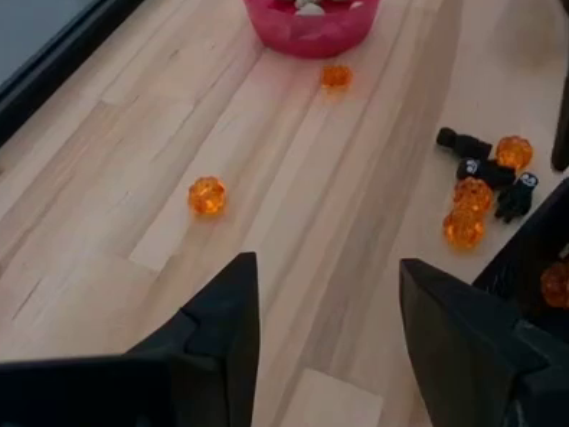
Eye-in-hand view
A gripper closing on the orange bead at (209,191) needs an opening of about 2.1 cm.
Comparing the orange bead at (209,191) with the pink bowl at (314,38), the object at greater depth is the pink bowl.
